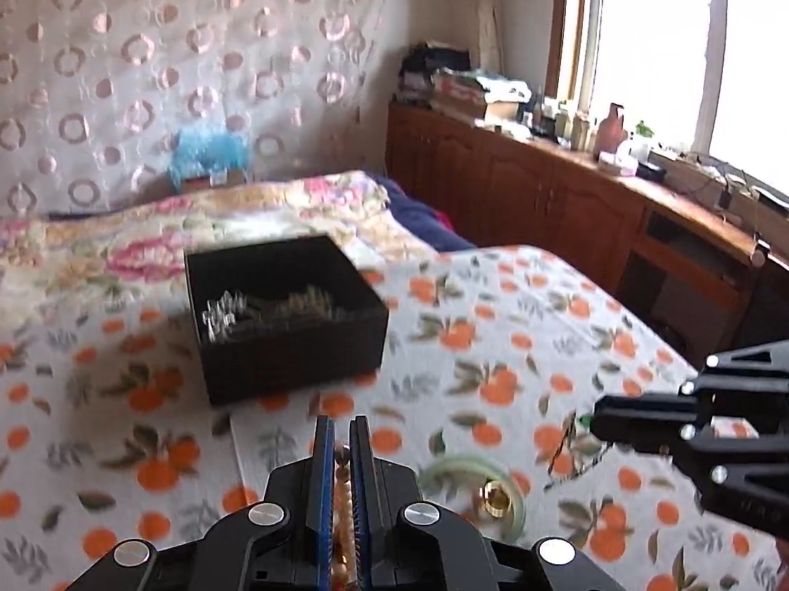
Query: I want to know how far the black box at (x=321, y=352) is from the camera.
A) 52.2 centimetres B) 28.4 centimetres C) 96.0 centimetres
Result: B
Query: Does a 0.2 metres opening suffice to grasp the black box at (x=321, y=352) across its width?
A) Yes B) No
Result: A
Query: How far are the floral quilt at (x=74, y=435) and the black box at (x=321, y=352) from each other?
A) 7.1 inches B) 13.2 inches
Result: A
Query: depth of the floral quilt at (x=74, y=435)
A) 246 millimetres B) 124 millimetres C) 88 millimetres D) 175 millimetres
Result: A
